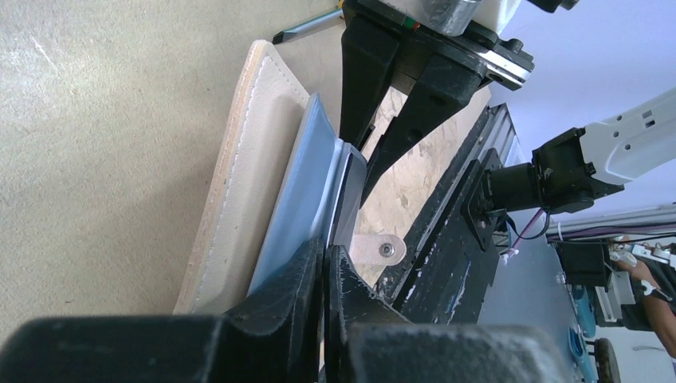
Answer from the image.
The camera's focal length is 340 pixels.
What's the camera depth reading for the spot at <397, 299>?
29.3 cm
Give the depth of the spot at <25, 163> relative to the camera.
12.4 cm
I'm trying to tell which is farther from the camera, the spot at <596, 48> or the spot at <155, 192>.
the spot at <596, 48>
Work out whether the spot at <629, 345> or the spot at <65, 325> is the more distant one.
the spot at <629, 345>
Tell me the distance from the camera to the spot at <174, 82>.
17.4 cm
Work out how far the spot at <155, 192> is from the spot at <397, 299>.
21.0 cm
